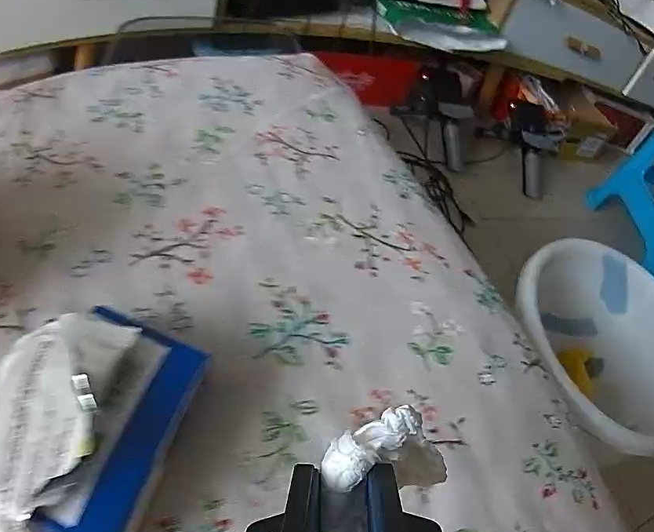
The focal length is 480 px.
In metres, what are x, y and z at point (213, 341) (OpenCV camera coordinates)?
(-0.052, 0.034, 0.213)

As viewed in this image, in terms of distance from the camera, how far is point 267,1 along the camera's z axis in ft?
2.281

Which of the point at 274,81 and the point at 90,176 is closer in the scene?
the point at 90,176

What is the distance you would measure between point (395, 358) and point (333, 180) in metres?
0.128

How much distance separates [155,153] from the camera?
0.940 feet

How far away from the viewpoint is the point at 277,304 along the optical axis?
0.235 meters

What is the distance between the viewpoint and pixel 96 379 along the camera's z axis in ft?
0.504

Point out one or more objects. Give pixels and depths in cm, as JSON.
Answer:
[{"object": "small twisted tissue", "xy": [372, 443], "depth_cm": 11.0}, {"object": "floral-clothed desk", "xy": [234, 235], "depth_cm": 25.7}, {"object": "table", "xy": [203, 157], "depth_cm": 29.3}]

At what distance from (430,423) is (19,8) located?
76.2cm

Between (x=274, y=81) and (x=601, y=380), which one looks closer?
(x=274, y=81)

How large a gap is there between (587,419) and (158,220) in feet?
0.913

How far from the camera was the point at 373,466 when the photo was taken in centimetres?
10.6

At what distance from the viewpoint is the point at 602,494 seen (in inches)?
8.10

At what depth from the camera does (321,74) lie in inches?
15.58

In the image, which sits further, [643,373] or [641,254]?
[641,254]

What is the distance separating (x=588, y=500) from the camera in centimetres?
20.1

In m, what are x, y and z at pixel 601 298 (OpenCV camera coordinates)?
(0.253, 0.021, 0.392)

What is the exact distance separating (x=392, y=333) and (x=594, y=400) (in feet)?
0.955
